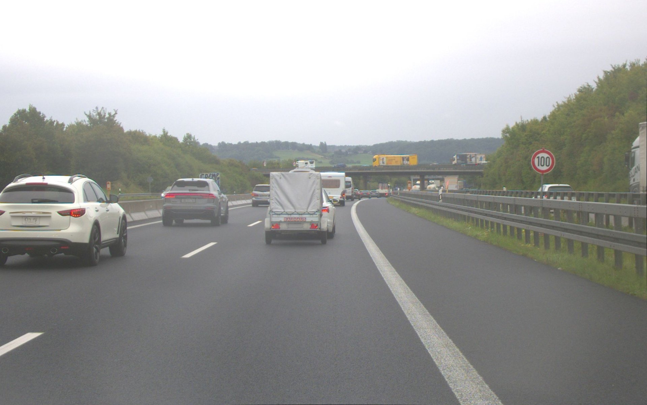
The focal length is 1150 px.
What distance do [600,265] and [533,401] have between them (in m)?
12.6

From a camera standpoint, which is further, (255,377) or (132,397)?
(255,377)

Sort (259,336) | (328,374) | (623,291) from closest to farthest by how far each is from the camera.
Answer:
(328,374) < (259,336) < (623,291)

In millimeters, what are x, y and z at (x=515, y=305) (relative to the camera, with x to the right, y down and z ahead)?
(2423, 1325, 14428)

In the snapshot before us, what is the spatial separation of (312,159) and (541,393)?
19715 mm

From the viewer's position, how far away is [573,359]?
10.1m

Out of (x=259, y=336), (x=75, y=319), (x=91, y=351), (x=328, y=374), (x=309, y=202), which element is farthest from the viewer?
(x=309, y=202)

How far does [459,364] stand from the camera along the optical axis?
978 cm

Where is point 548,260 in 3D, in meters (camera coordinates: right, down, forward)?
(4.56, 1.25, 23.24)

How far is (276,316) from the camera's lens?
13.2 metres

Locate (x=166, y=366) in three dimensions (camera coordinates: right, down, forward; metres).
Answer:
(-1.28, 1.38, 9.56)

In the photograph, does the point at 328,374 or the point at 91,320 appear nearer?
the point at 328,374

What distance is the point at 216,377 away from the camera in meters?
9.02

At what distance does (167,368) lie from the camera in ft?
31.2

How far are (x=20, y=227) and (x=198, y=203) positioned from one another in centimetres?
2056

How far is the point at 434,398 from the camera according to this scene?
8239 millimetres

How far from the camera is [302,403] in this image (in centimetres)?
797

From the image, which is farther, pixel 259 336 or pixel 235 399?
pixel 259 336

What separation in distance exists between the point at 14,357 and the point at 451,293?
24.2 feet

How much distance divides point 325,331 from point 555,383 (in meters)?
3.42

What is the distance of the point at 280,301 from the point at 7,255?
7538mm

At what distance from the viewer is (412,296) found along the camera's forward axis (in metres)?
15.5

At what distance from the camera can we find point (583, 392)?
845cm
